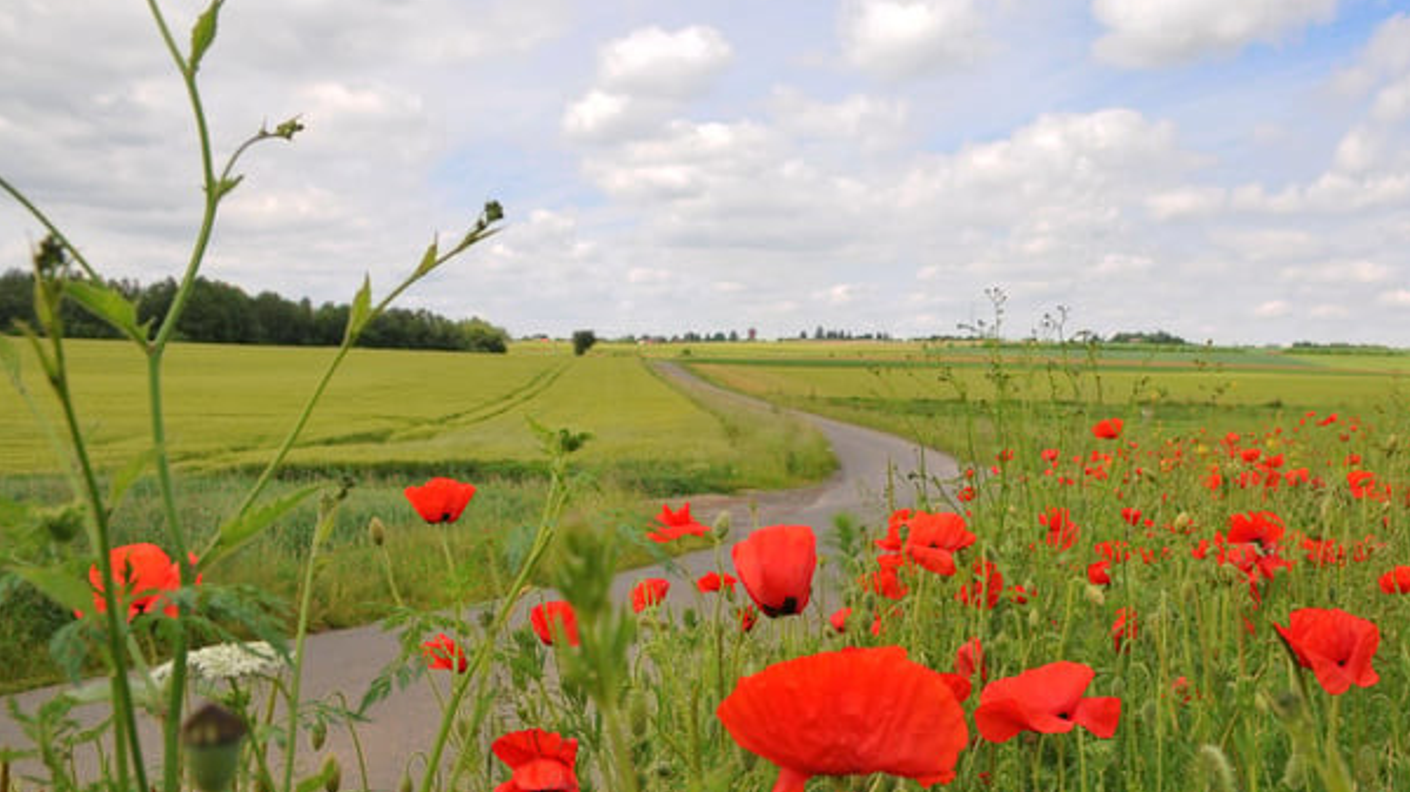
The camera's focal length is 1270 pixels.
The red poppy at (844, 720) lies at roughly 13.4 in from the camera.
A ruler laid along the red poppy at (844, 720) would read about 2.6 in.
